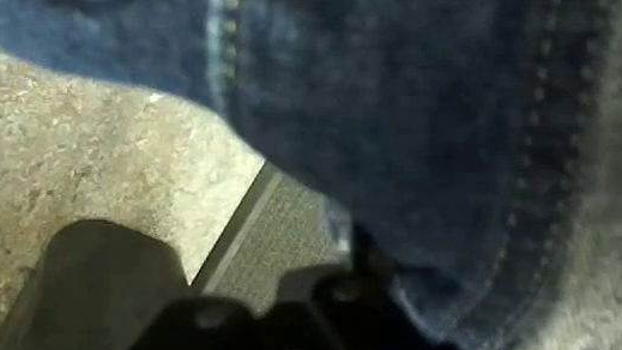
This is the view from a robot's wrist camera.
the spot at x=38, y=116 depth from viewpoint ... 115.8 cm
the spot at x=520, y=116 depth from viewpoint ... 12.4 cm
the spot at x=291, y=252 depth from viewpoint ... 132.1 cm
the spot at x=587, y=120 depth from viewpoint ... 12.4 cm
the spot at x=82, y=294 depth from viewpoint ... 110.2 cm
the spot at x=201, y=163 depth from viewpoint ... 124.0 cm
